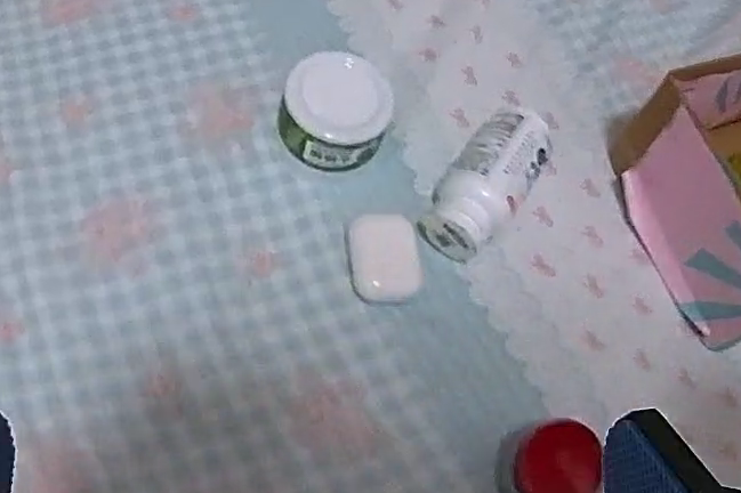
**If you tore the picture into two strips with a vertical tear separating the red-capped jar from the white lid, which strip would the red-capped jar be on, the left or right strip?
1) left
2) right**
2

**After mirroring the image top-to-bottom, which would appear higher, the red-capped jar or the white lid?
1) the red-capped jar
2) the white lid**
1

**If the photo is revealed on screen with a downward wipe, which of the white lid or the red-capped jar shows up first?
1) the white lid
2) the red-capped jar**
1

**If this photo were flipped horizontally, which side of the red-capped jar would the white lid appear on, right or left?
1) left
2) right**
2

